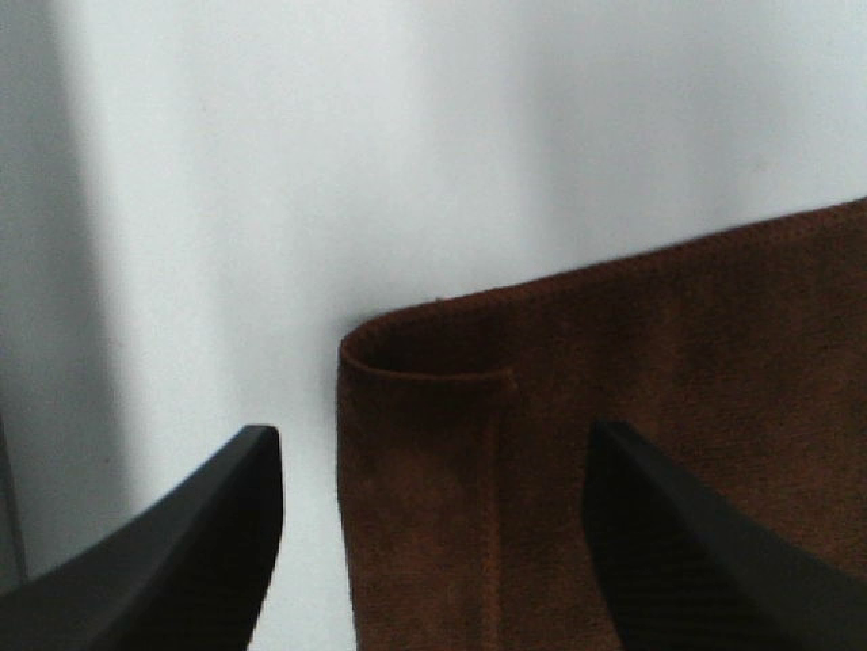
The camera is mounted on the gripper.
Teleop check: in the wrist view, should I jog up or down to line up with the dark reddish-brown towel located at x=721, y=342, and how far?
Up: 0.3 inches.
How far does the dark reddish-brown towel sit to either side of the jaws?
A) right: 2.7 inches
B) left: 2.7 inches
A)
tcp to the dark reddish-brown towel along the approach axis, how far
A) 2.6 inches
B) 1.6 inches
B)
